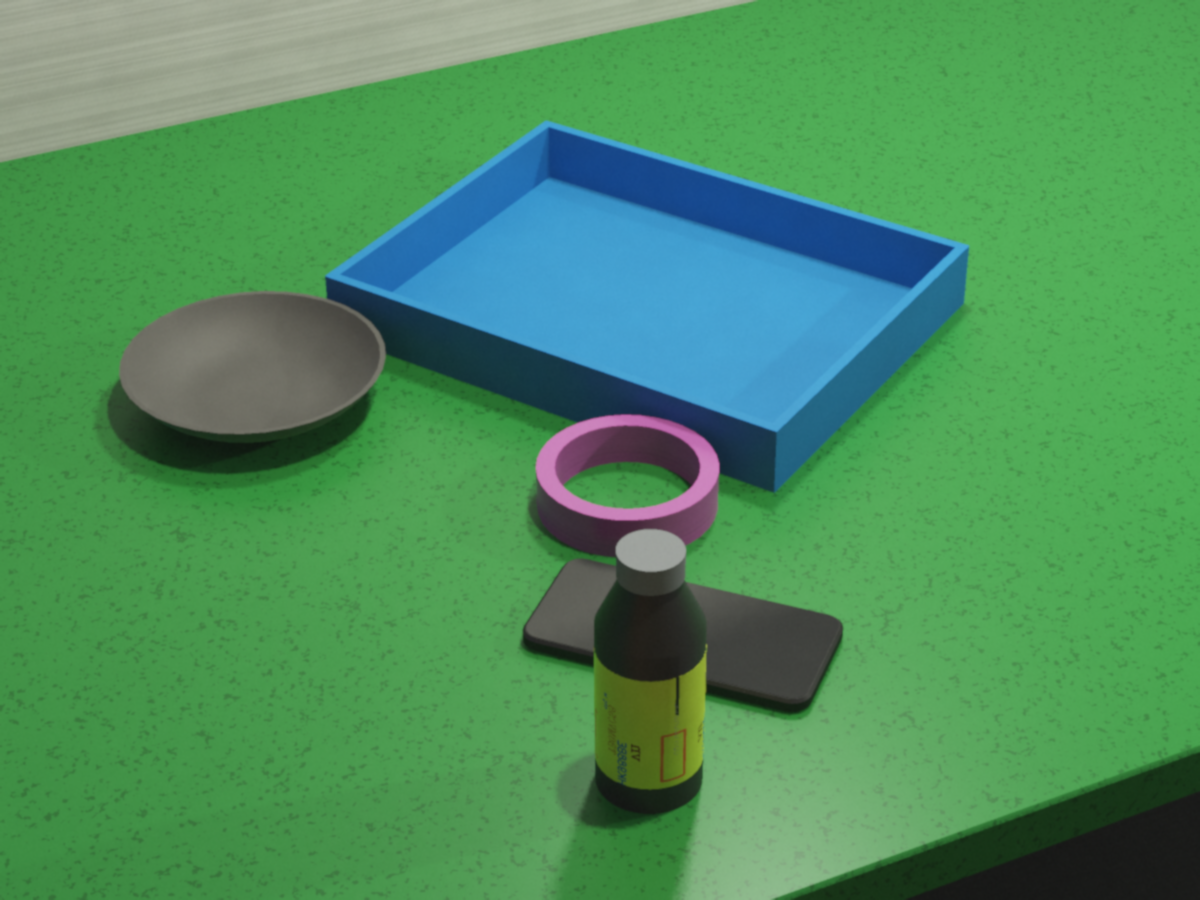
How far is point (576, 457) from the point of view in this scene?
52.69 inches

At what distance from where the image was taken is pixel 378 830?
3.672 ft

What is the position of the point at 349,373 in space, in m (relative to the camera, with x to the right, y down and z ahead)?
(-0.140, -0.043, 1.409)

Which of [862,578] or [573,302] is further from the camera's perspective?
[573,302]

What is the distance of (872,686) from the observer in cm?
119.9

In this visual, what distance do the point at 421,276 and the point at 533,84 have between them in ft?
0.884

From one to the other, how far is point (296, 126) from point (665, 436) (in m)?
0.464

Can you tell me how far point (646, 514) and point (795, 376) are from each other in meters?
0.183

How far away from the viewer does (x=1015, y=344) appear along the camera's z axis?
4.756ft

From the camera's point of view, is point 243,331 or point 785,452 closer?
point 785,452

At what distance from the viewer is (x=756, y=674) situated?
1.194 metres

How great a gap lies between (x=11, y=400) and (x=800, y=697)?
1.643ft

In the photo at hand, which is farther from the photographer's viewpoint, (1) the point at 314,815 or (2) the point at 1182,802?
(2) the point at 1182,802

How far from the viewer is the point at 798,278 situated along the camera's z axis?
1506 millimetres

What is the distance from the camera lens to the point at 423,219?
1.499 m

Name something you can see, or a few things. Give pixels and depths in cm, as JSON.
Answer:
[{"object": "bowl", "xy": [252, 365], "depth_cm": 142.7}]

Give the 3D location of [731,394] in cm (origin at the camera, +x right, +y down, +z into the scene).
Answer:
(7.3, -3.1, 140.2)

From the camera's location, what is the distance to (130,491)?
133.4 cm
